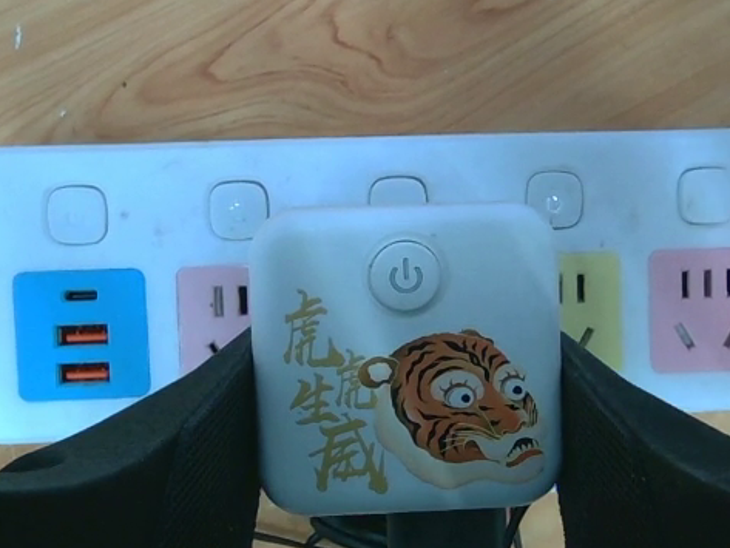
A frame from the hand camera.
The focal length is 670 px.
Q1. Guess how far the spot at 170,451 is from the lens. Round it.
A1. Looks like 8 cm.

Q2. Tell me how far into the scene the spot at 219,442 sits, measured from the camera. Round it.
A2. Roughly 10 cm from the viewpoint.

Q3. Okay, how far behind the spot at 326,246 does the spot at 380,108 sit? Round it.
A3. About 9 cm.

Q4. What depth does the camera see the spot at 639,505 at? Round it.
A4. The spot at 639,505 sits about 8 cm away.

